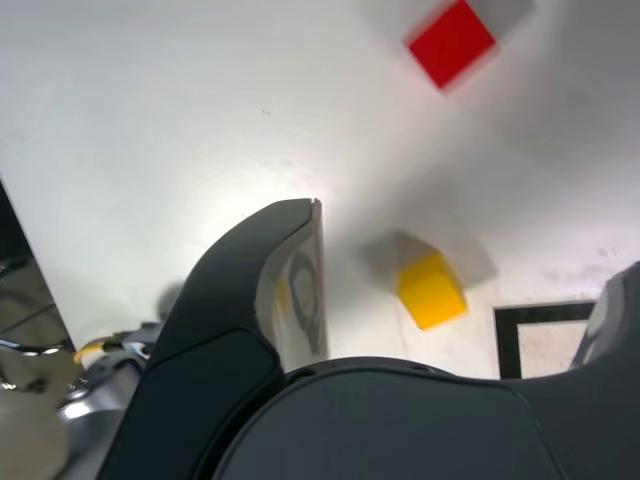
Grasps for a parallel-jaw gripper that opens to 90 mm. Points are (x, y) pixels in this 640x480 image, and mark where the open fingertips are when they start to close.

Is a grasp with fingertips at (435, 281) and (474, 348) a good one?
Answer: No

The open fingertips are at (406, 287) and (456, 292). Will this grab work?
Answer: No

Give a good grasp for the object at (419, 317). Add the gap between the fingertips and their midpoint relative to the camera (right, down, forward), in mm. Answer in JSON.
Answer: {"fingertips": [[398, 302], [465, 266]], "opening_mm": 63, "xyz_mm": [93, 37, 321]}

